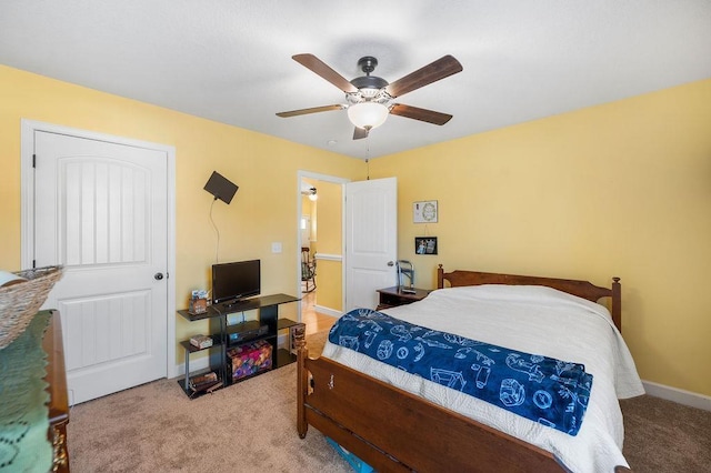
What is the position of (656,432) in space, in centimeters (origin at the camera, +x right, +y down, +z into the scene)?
(205, 134, 211)

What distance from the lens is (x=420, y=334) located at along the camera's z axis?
1.72 m

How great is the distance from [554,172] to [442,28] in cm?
202

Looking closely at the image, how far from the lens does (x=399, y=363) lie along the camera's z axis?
1.59 m

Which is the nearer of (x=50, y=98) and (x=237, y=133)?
(x=50, y=98)

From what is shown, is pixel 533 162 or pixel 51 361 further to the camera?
pixel 533 162

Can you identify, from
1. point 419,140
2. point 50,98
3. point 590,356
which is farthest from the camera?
point 419,140

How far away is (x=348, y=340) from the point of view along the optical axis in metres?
1.88

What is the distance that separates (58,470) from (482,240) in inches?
143

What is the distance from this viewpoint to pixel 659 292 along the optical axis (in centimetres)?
254

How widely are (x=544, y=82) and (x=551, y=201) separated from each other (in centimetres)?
119

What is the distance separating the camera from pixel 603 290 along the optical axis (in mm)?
2686

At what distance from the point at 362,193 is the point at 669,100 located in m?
3.04

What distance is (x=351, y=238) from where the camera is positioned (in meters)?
4.44

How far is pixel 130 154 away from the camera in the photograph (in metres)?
2.69

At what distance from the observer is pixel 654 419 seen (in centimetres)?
227

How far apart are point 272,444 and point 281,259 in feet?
6.83

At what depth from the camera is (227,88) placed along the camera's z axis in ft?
8.12

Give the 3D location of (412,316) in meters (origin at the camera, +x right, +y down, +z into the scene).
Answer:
(0.44, 0.61, 2.37)

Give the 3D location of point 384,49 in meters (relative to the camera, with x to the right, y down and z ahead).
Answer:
(0.18, -1.17, 1.95)

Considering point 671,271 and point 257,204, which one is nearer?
point 671,271

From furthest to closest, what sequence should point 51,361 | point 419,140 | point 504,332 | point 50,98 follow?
point 419,140 → point 50,98 → point 504,332 → point 51,361

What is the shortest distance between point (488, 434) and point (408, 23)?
6.66 feet
